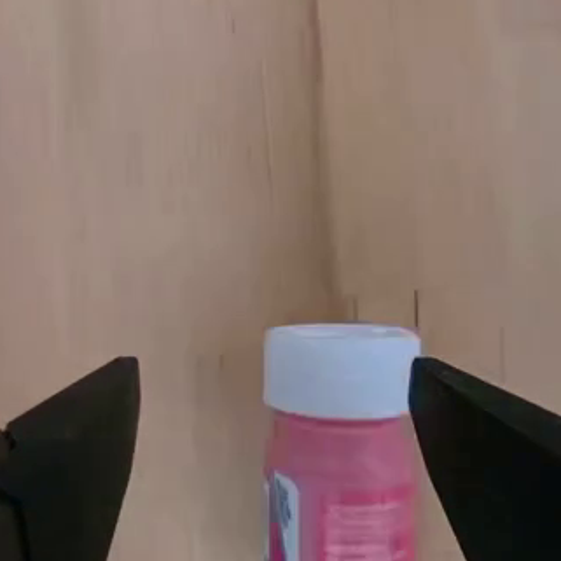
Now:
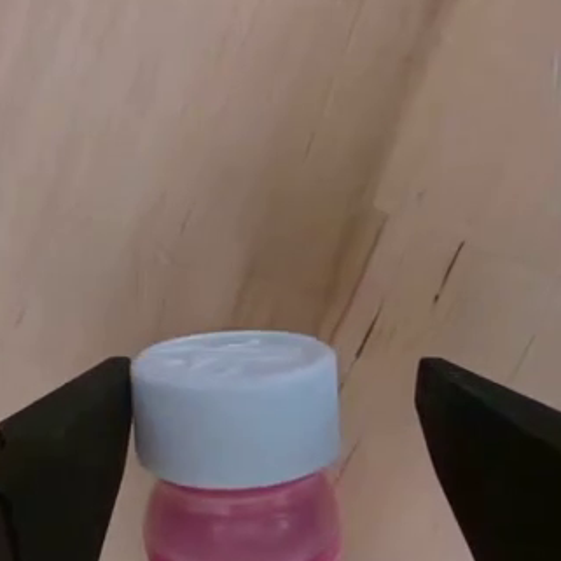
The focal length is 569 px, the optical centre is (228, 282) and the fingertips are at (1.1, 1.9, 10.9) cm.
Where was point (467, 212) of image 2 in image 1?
[409, 266]
